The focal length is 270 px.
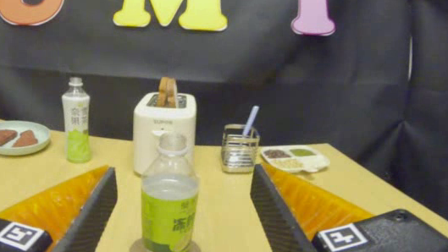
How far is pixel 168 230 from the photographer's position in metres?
0.287

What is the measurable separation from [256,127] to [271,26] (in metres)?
0.360

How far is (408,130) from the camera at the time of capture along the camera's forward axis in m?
0.886

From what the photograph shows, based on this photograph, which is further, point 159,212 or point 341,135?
point 341,135

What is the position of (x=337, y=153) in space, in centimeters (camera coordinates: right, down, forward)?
(32.9, 10.8, 74.8)

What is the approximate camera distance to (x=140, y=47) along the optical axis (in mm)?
737

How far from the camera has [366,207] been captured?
1.529 ft

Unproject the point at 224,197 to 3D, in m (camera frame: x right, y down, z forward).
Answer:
(0.004, 0.160, 0.511)

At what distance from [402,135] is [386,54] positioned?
37.2 cm

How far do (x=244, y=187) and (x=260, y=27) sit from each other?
52.9cm

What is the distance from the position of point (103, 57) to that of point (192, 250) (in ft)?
2.142

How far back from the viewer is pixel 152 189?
273 millimetres

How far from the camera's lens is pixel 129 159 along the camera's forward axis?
63.3cm

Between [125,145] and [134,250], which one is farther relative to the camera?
[125,145]

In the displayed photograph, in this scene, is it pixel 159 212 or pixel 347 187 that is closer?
pixel 159 212

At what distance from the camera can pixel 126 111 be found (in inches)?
30.99

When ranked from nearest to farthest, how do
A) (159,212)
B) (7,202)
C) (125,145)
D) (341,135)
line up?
1. (159,212)
2. (7,202)
3. (125,145)
4. (341,135)

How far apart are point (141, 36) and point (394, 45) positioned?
889 millimetres

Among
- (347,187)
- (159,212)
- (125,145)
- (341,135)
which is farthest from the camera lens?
(341,135)

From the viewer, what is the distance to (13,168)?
46.4 centimetres

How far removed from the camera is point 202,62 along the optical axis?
77.8 centimetres

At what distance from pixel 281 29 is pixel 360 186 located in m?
0.565

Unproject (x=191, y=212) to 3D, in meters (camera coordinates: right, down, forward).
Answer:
(-0.032, 0.113, 0.293)
